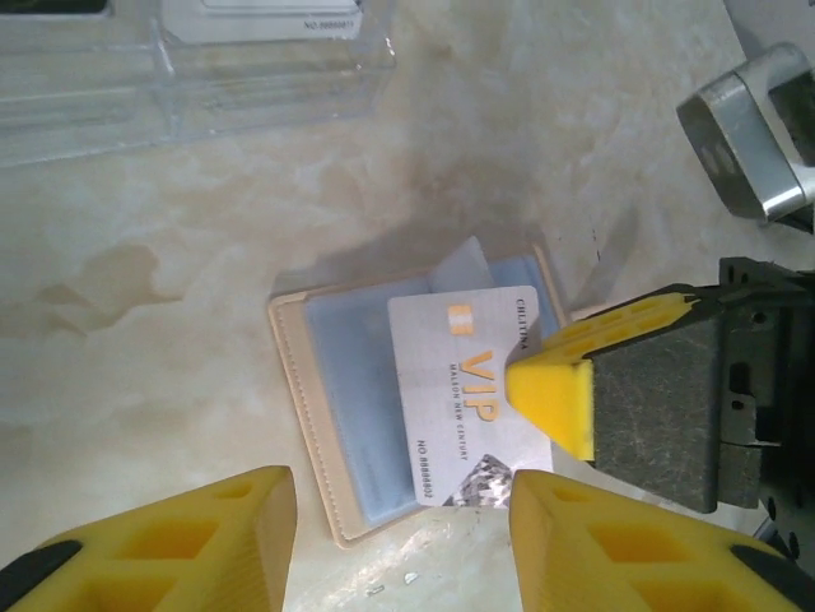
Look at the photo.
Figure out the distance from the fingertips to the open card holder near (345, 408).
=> 121 mm.
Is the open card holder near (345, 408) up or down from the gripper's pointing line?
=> Down.
